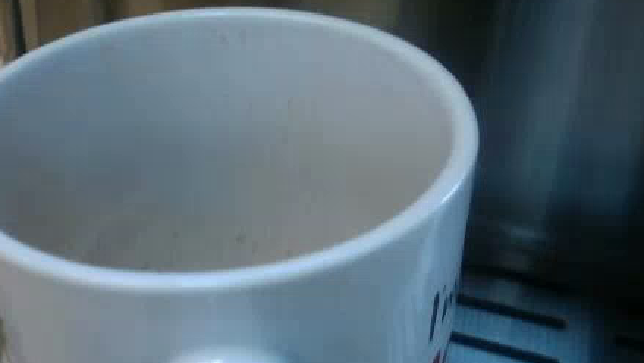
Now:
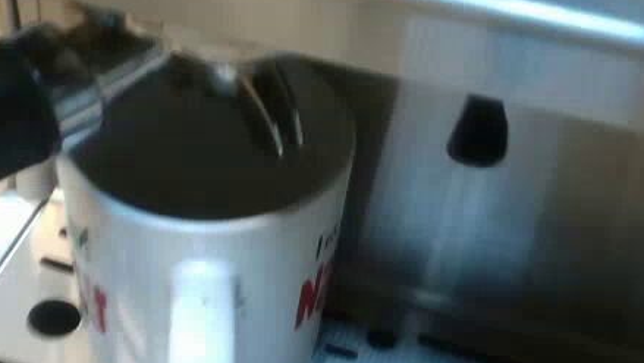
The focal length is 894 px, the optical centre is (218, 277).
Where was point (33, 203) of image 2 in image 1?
hidden
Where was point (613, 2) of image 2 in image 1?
out of view
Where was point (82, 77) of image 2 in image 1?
out of view
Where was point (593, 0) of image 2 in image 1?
out of view
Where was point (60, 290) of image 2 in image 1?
hidden
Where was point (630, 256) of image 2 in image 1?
out of view
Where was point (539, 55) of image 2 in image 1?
out of view
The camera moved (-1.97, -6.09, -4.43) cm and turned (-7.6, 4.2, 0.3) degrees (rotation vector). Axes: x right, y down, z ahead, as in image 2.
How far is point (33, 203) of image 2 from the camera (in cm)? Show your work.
In image 1: hidden, so can't triangulate
Depth by eye ~ 34.9 cm
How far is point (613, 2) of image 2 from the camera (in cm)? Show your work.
In image 1: out of view, so can't triangulate
Depth by eye ~ 11.6 cm
